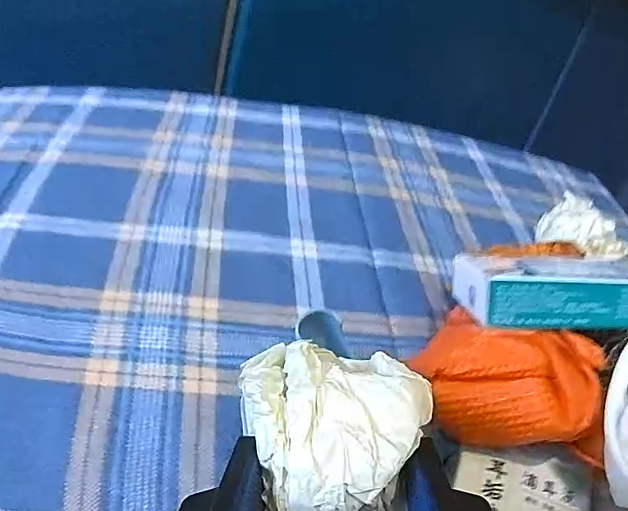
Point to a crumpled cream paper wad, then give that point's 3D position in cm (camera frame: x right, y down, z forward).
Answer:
(332, 437), at (0.4, 3.8, 10.1)

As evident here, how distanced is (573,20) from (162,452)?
0.712 metres

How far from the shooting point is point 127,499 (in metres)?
0.143

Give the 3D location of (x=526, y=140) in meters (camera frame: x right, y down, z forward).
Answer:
(0.322, -0.183, 0.720)

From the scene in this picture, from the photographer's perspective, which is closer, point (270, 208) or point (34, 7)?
point (270, 208)

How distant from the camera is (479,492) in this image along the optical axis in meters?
0.143

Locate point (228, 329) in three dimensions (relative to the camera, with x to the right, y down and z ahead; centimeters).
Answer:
(-3.6, 3.0, 20.9)

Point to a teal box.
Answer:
(570,297)

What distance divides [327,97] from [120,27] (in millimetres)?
252

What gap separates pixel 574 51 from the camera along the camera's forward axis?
62.3 cm

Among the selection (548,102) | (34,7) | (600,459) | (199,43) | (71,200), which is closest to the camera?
(600,459)

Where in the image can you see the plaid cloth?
[65, 293]

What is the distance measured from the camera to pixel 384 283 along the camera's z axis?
253 mm

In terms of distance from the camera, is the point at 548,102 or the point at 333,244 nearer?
the point at 333,244

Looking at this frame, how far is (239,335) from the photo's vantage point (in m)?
0.208

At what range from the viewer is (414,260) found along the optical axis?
274mm

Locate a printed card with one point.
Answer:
(524, 499)

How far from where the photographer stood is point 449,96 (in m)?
0.629

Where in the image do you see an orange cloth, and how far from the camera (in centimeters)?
(508, 388), 14.8 centimeters

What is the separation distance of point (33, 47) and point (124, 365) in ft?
1.369

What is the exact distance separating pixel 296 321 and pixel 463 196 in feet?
0.595

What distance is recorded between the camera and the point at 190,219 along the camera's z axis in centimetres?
25.9
